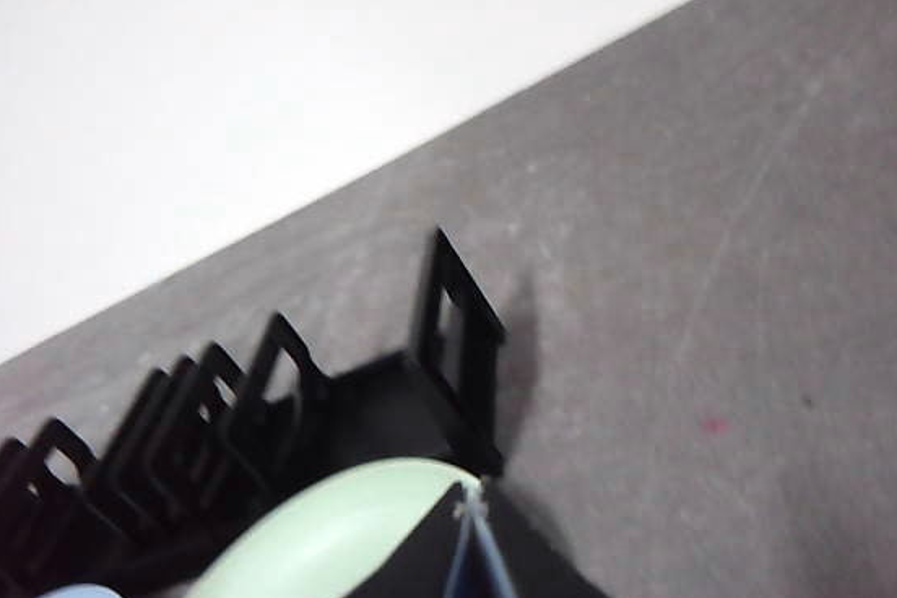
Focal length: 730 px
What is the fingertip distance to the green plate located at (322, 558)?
I estimate 8.1 in.
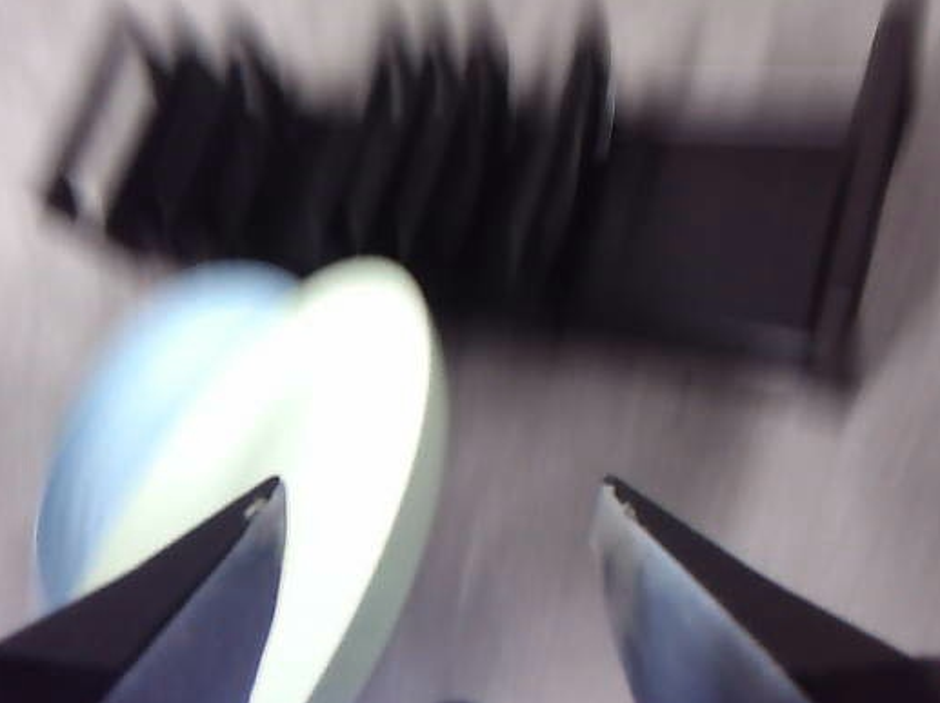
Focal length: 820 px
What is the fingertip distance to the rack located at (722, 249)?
I estimate 9.6 in.
